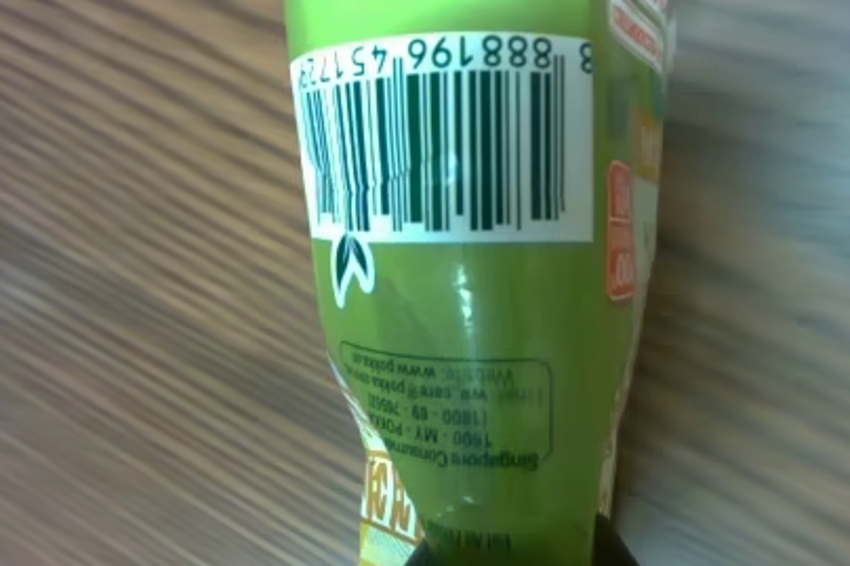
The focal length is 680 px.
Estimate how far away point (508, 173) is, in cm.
7.4
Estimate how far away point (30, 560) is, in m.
0.17
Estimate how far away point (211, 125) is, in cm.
14.4
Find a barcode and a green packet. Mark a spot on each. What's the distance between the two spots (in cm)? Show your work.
Barcode: at (447, 116), depth ~ 7.3 cm
Green packet: at (478, 32), depth ~ 7.2 cm
Gap in the image plane ~ 0.9 cm
Depth gap = 7.3 - 7.2 = 0.1 cm
Total distance = sqrt(gap in the image plane**2 + depth gap**2) = sqrt(0.9**2 + 0.1**2) = 0.9 cm
